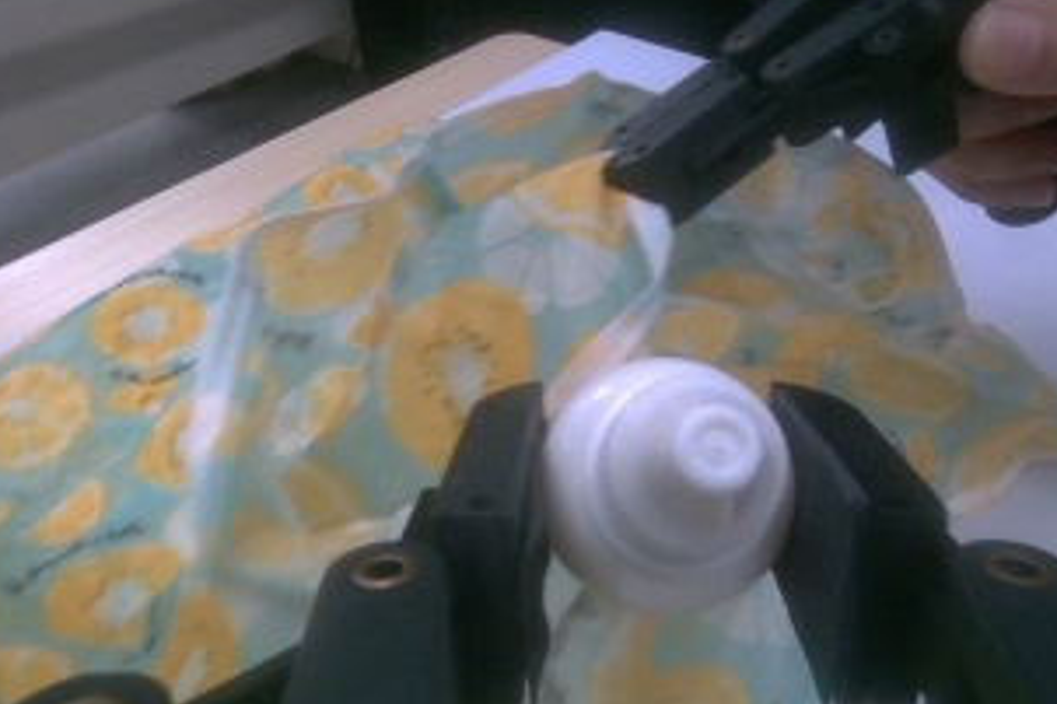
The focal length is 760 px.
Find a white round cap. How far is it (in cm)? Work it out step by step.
Position in the image: (663, 446)
Opposite edges: (666, 359), (666, 614)
Size in pixels = 614 − 359 = 255 px
Physical size ≈ 3.0 cm
Distance = focal length × physical size ÷ size in pixels = 760 × 3.0 ÷ 255 = 8.9 cm
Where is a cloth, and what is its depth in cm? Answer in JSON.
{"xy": [103, 509], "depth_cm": 27.7}
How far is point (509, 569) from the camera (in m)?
0.07
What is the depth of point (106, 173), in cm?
158.7
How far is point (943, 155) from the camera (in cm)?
21.1
